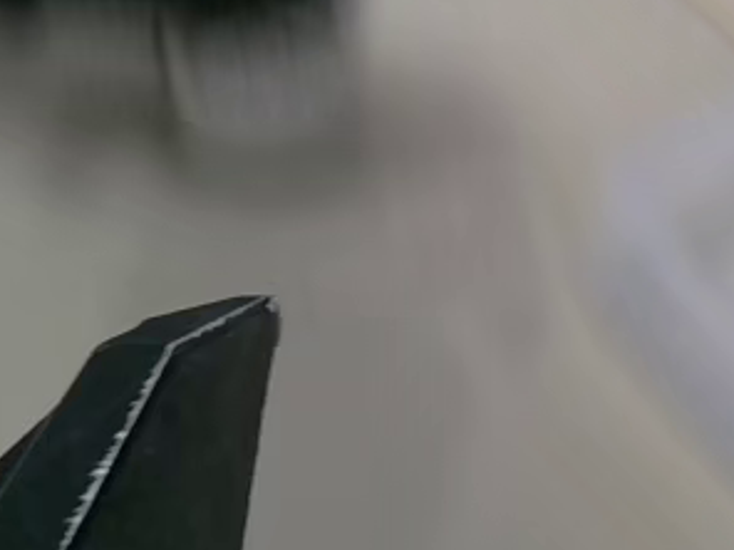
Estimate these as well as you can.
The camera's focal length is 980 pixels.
Check: the point at (221, 397) nearer than 8.6 inches to camera?

yep

Say which is nearer to the lens: the point at (226, 1) or the point at (194, 320).

point at (194, 320)

At what distance from the camera does the point at (58, 1) appear in inches? Number only.

9.0

